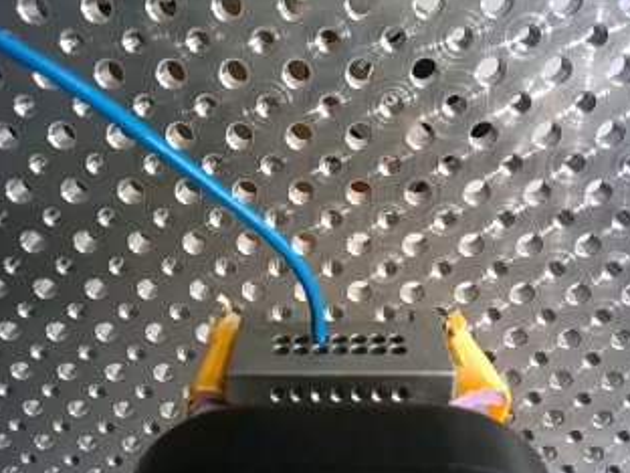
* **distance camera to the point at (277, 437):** 7.8 centimeters
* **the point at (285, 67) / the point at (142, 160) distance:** 5.9 centimeters
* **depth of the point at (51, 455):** 27.8 centimeters
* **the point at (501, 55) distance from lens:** 18.7 centimeters
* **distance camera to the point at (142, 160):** 21.0 centimeters
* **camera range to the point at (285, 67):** 19.3 centimeters
